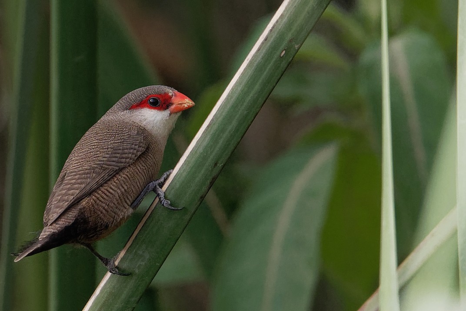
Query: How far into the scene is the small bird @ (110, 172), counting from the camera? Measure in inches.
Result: About 13.2in
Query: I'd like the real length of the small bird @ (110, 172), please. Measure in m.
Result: About 0.094m
